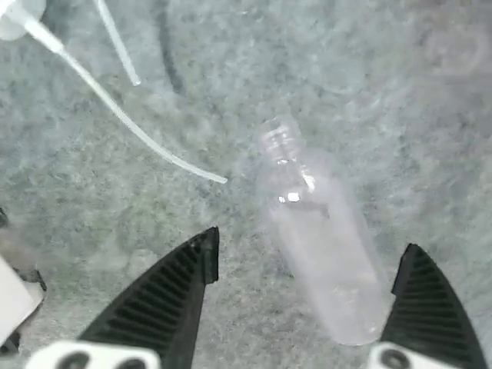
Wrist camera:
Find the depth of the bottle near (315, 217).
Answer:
Roughly 184 mm.
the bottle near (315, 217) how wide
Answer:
48 mm or so.
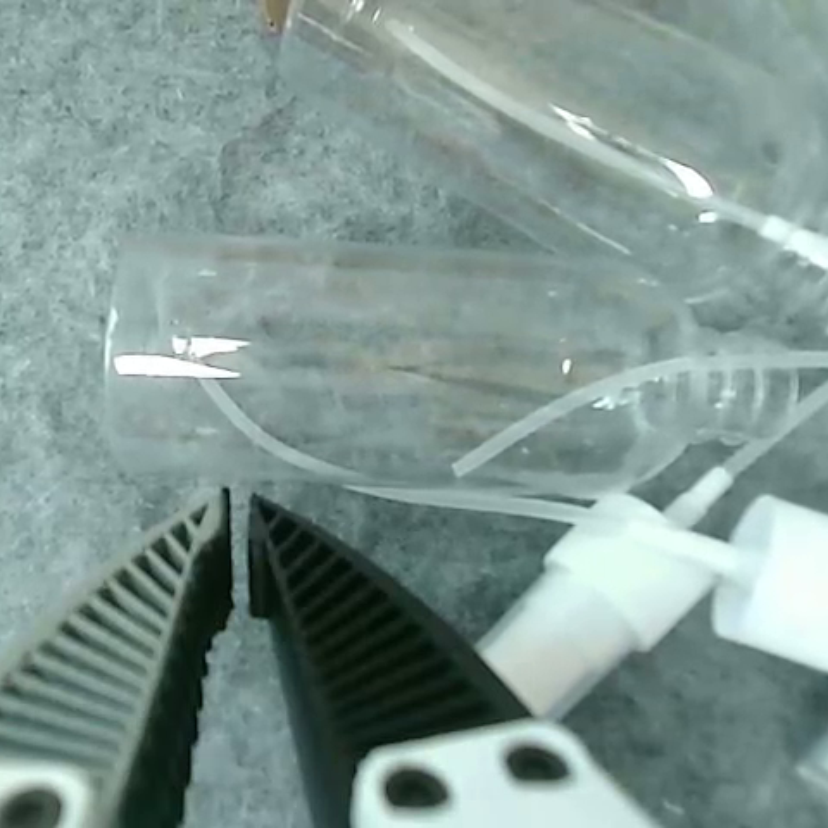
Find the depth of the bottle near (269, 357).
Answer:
Roughly 156 mm.
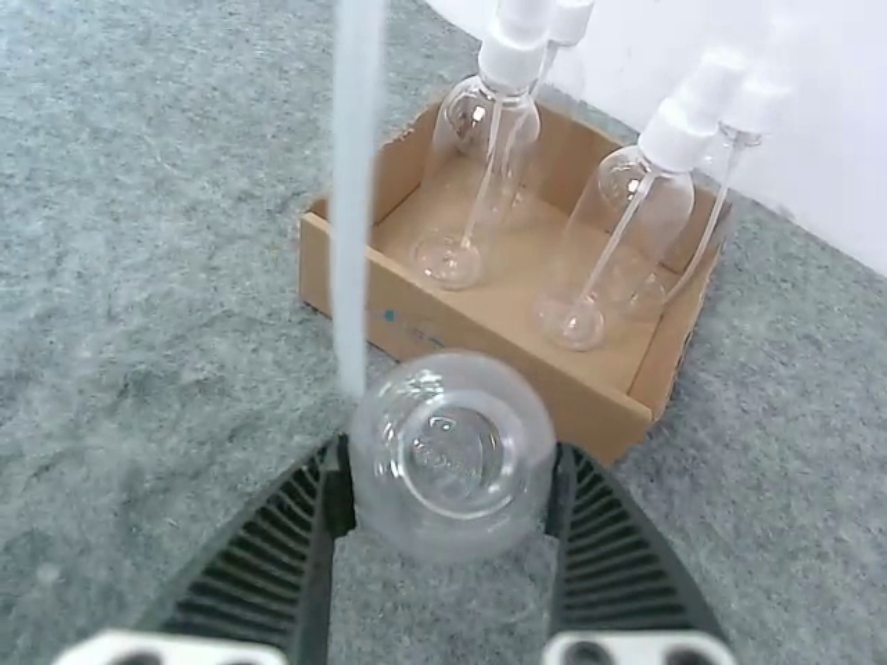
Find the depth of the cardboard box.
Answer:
Roughly 226 mm.
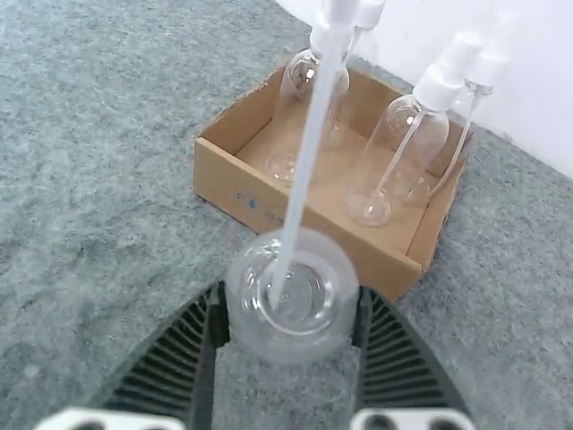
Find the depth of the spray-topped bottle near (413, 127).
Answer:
Roughly 246 mm.
